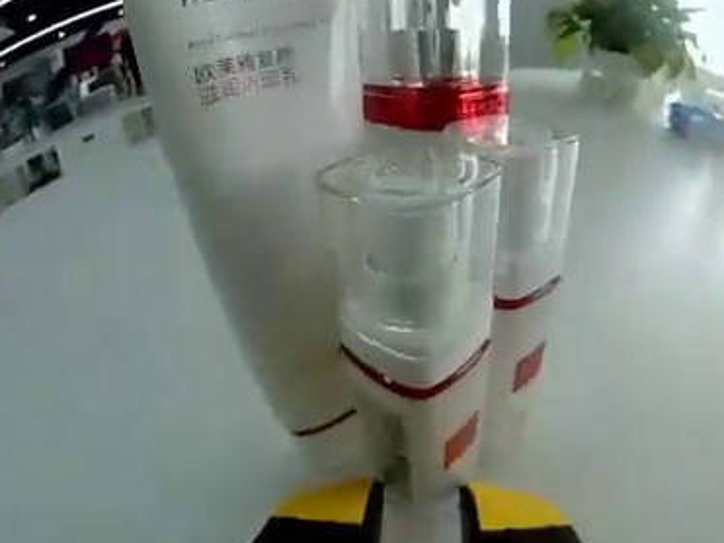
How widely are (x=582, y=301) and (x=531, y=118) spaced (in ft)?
1.169

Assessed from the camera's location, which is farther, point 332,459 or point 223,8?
point 332,459

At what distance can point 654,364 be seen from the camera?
16.6cm

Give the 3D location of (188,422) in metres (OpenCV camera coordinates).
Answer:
(-0.087, 0.071, 0.180)

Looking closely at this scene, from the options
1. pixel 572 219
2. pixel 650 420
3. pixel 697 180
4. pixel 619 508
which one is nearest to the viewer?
pixel 619 508

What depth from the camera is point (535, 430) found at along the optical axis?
154mm

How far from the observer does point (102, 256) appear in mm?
323

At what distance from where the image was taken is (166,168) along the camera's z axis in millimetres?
473

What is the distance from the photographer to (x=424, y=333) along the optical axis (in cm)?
7.7

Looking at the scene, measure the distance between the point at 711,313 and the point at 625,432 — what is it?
115 millimetres

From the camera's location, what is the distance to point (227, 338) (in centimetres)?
22.2

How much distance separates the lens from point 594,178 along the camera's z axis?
1.077 ft

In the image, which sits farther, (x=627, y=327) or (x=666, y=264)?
(x=666, y=264)

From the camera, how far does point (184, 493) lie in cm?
14.9

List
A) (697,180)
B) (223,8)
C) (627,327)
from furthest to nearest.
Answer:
(697,180)
(627,327)
(223,8)

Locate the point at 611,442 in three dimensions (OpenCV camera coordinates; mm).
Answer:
(104, 72, 140)

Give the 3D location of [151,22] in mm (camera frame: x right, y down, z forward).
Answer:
(-58, -65, 85)

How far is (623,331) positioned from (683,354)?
38 mm

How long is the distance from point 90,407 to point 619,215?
15.28 inches

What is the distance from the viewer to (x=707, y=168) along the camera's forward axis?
0.346 m

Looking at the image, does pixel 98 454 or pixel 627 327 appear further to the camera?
pixel 627 327

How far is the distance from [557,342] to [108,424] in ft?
0.790

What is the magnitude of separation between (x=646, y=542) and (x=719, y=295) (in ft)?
0.586
